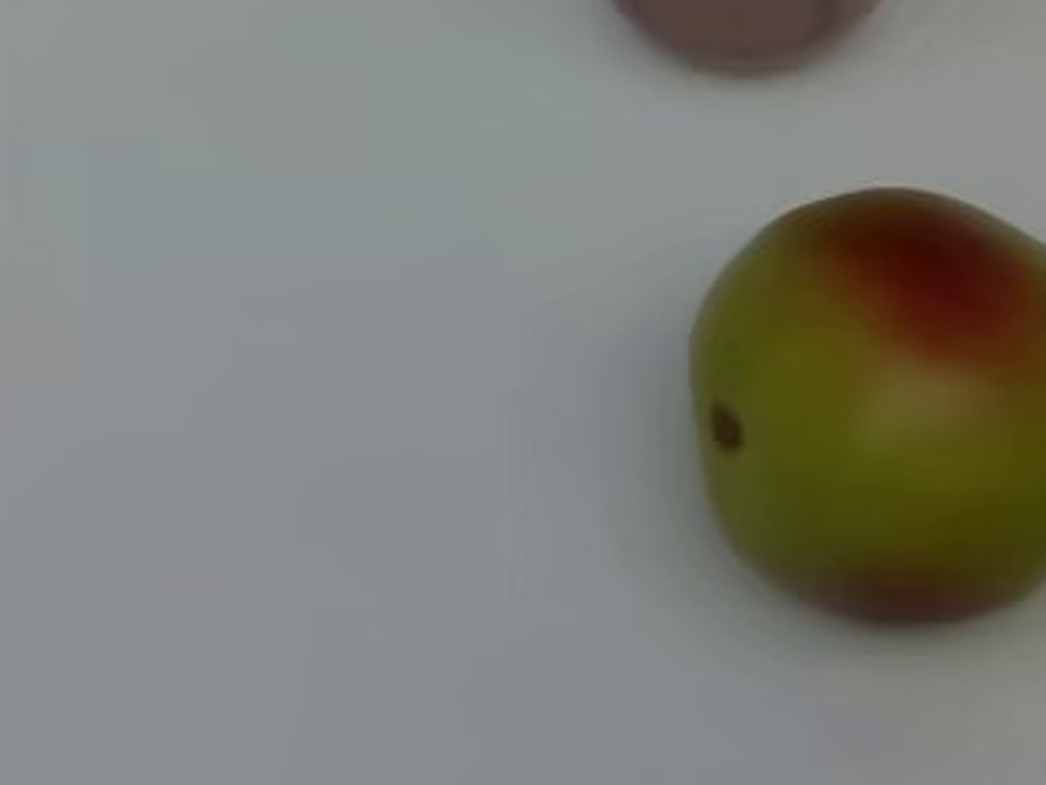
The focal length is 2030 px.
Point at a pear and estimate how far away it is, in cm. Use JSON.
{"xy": [924, 405], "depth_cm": 27.6}
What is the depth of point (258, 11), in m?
0.383
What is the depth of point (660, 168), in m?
0.362
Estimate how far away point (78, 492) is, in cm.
33.0
